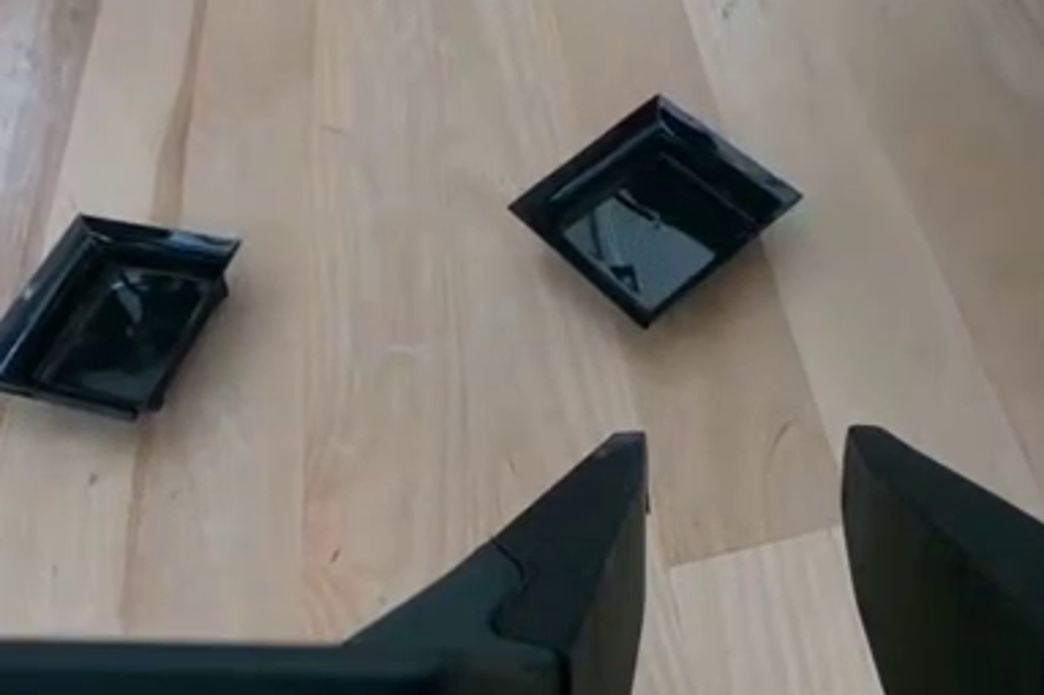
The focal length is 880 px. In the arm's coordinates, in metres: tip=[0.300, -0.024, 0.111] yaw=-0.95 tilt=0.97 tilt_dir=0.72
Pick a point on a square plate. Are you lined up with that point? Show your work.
Square plate: at (652, 208)
Going straight down, the gripper lands at: (769, 678)
Gap right in the picture ~ -0.027 m
Gap up in the picture ~ 0.136 m
Picture right, in the arm's axes = (cos(yaw), sin(yaw)) = (cos(-0.95), sin(-0.95)) = (0.582, -0.813)
Picture up, in the arm's axes = (-sin(yaw), cos(yaw)) = (0.813, 0.582)
Move = gap right * picture right + gap up * picture up = -0.027 * (0.582, -0.813) + 0.136 * (0.813, 0.582) = (0.095, 0.101) m
Goal = tip + move = (0.300, -0.024) + (0.095, 0.101) = (0.395, 0.077) m
Distance to move = sqrt(0.095**2 + 0.101**2) = 0.139 m
Lined up (within 0.02 m)? 0.139 >= 0.02, so no
